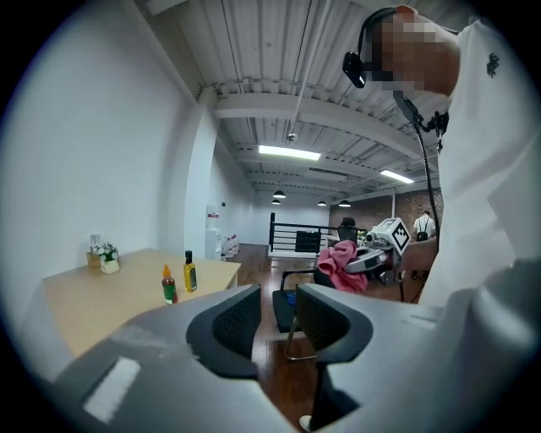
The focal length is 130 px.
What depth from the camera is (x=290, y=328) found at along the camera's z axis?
27.27 inches

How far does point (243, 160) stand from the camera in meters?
3.162

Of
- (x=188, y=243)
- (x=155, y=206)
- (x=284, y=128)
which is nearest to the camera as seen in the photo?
(x=155, y=206)

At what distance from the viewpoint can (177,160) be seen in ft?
3.955

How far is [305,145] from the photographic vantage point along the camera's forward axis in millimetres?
2704

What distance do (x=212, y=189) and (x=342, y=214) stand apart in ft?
14.758

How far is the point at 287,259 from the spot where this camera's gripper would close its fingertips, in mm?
3411

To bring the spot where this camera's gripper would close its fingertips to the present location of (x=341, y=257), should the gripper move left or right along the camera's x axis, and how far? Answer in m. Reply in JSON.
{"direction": "right", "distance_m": 0.143}

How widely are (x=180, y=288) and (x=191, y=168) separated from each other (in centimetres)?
128.8

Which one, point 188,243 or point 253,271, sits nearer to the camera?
point 188,243

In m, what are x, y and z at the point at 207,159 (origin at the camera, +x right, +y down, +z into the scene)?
(-0.906, -0.822, 1.561)

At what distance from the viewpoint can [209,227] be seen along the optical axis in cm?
203.7

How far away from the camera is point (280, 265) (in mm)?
2885

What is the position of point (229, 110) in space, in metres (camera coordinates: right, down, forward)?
(-0.599, -1.493, 1.397)

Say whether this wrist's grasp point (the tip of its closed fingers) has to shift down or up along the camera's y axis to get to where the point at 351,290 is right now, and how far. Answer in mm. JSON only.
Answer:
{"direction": "down", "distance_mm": 113}

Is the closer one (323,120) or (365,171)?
(323,120)

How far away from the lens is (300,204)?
4597 mm

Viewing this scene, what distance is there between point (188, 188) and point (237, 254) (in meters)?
2.455

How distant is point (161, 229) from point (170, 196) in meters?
0.385

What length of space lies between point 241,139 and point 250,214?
249.1 cm

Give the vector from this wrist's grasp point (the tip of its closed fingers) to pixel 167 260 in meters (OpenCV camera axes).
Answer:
(-0.764, 0.243, 0.633)

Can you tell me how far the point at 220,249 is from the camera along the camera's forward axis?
7.390 ft

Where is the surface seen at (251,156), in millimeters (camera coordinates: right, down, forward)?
(-576, -1674, 3178)

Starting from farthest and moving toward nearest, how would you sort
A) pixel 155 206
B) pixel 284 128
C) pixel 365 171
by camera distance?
pixel 365 171 → pixel 284 128 → pixel 155 206

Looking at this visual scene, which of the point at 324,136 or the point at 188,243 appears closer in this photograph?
the point at 188,243

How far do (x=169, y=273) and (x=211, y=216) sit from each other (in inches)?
69.67

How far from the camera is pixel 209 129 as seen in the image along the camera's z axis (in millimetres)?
1440
